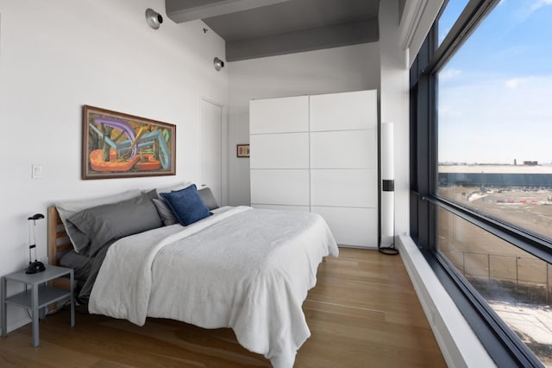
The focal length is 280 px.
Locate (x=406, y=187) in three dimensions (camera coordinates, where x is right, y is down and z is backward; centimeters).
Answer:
(176, 5, -381)

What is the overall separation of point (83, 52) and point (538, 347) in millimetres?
3712

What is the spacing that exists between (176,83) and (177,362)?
324cm

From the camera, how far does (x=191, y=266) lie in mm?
1753

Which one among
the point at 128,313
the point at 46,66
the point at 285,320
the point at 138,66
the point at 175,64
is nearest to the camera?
the point at 285,320

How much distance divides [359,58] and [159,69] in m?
2.92

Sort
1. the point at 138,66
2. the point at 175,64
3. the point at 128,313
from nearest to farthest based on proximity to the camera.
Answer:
the point at 128,313 < the point at 138,66 < the point at 175,64

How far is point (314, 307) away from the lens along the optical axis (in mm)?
2311

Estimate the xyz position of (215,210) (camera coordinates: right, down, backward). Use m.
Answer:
(-0.73, 0.32, -3.39)

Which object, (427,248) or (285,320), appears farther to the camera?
(427,248)

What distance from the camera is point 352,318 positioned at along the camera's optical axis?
2135 millimetres

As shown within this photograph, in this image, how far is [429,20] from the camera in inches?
94.7

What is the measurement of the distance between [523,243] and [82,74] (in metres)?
3.35

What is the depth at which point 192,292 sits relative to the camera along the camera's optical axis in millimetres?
1715

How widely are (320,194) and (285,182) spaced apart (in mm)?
558

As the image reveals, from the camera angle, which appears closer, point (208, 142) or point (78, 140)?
point (78, 140)

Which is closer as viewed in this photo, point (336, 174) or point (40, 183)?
point (40, 183)

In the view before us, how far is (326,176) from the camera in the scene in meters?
4.05

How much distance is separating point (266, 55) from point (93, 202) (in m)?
3.58

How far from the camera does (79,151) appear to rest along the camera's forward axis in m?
2.51

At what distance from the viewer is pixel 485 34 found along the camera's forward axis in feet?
5.75

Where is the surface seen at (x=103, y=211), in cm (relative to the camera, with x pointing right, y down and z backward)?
(-139, 22, -227)

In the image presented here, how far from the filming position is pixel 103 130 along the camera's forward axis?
2.71m
